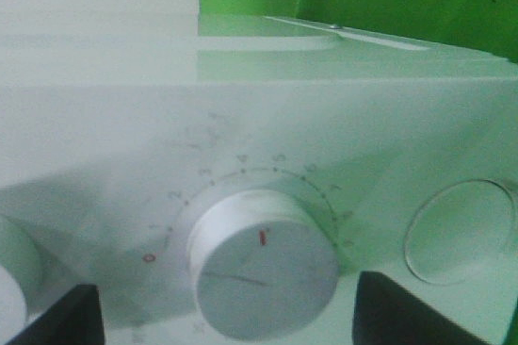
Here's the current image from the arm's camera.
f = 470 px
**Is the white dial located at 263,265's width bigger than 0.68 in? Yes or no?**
Yes

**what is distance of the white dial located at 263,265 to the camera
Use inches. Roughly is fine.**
4 in

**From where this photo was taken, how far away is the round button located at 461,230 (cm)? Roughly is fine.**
13 cm

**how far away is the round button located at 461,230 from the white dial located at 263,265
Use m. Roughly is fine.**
0.06 m

